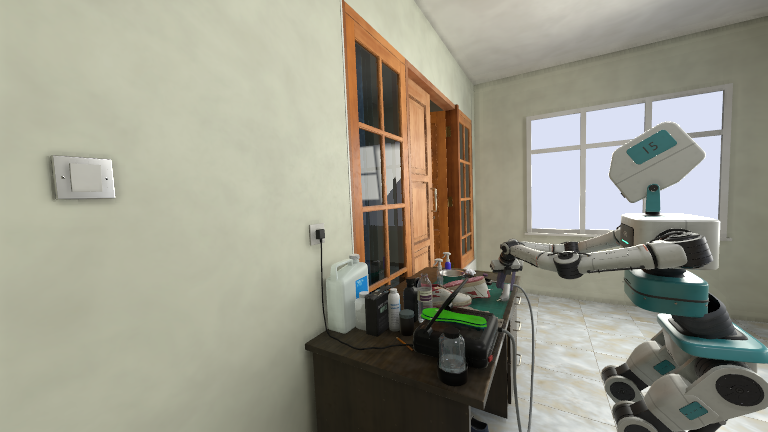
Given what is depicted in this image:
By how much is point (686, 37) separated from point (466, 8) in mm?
2295

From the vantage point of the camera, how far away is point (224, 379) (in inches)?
32.05

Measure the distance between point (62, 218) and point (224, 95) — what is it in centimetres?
48.1

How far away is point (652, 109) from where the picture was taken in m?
2.767

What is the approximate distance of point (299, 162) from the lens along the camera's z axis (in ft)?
3.488

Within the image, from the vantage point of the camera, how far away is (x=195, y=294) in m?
0.747

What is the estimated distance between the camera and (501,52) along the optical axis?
280.2 cm

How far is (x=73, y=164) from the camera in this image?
541mm

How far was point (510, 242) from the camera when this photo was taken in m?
1.295

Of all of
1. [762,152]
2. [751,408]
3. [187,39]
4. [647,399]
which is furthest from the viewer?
[762,152]

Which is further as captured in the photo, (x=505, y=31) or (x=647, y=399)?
(x=505, y=31)

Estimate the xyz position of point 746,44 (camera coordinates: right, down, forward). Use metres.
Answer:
(3.205, -1.516, 2.436)

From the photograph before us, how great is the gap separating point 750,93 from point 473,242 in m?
2.786

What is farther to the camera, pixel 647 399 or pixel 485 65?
pixel 485 65

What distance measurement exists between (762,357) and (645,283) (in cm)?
32.5

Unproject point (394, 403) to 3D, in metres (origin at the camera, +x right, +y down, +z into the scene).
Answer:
(0.035, 0.620, 0.911)

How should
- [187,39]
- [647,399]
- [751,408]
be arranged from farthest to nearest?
[647,399], [751,408], [187,39]

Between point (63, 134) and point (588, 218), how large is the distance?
153.33 inches

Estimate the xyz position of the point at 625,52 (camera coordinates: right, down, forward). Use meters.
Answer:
(2.490, -1.686, 2.841)

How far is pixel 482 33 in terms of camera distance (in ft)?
8.056

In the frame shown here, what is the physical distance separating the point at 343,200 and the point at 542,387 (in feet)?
5.845

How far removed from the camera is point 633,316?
8.969 ft

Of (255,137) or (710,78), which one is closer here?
(255,137)
